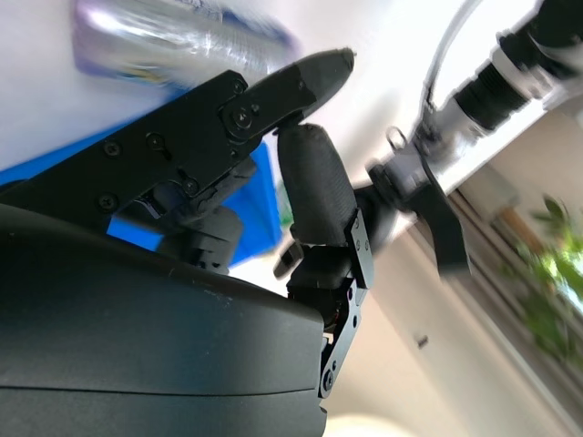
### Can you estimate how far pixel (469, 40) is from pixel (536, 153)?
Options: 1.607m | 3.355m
1.607m

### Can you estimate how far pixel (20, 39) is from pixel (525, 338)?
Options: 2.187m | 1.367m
2.187m

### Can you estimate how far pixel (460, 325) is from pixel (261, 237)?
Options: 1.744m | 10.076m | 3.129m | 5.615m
1.744m

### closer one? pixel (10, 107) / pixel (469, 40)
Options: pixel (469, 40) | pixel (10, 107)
pixel (10, 107)

